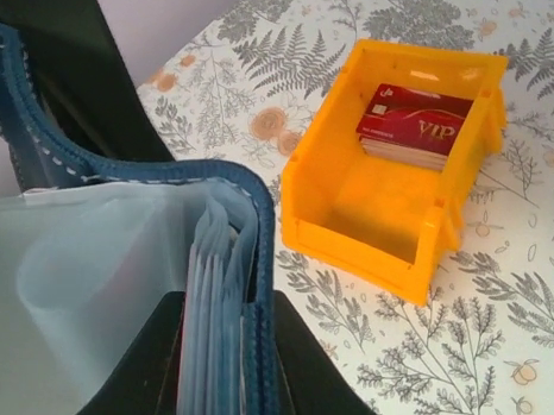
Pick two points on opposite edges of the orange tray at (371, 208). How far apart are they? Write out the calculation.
Physical size: about 18.2 cm
Opposite edges: (344, 269), (443, 50)
Size in the image = sqrt((443 - 344)^2 + (269 - 50)^2) = 240 px
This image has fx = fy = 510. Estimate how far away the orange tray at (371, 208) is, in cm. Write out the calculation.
Distance = focal length * physical size / size in the image = 510 * 18.2 / 240 = 38.7 cm
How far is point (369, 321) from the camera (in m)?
0.382
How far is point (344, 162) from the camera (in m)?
0.443
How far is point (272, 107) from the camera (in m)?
0.545
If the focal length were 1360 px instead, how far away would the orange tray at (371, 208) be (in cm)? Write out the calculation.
Distance = focal length * physical size / size in the image = 1360 * 18.2 / 240 = 103.1 cm
